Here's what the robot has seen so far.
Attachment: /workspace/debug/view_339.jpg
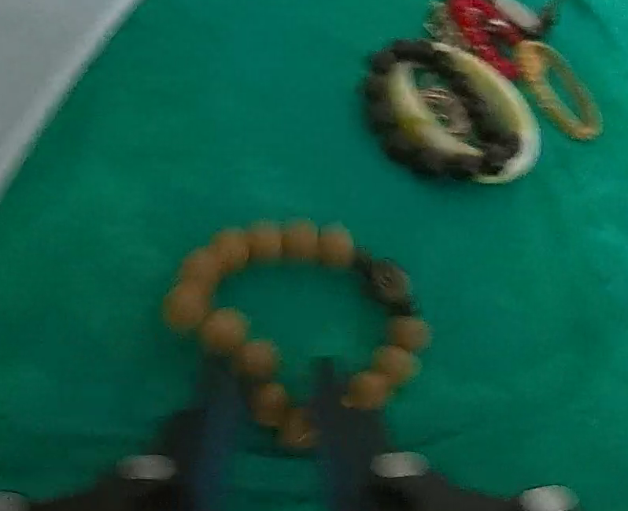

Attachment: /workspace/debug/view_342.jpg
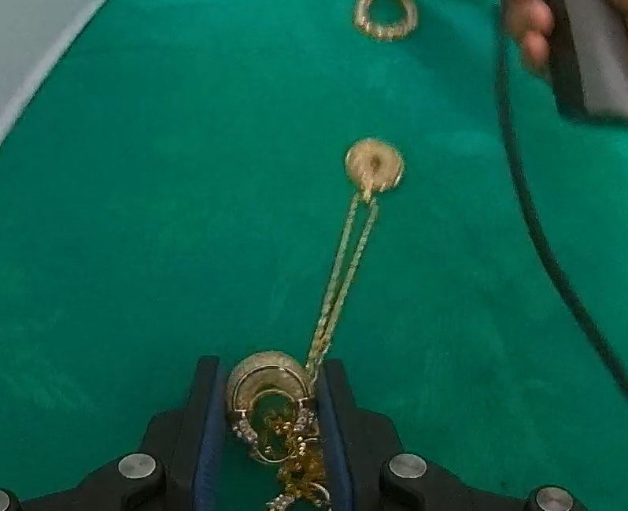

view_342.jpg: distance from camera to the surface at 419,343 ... 14 cm.
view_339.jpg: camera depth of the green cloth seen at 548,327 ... 16 cm.
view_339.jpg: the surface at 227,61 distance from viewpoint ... 16 cm.
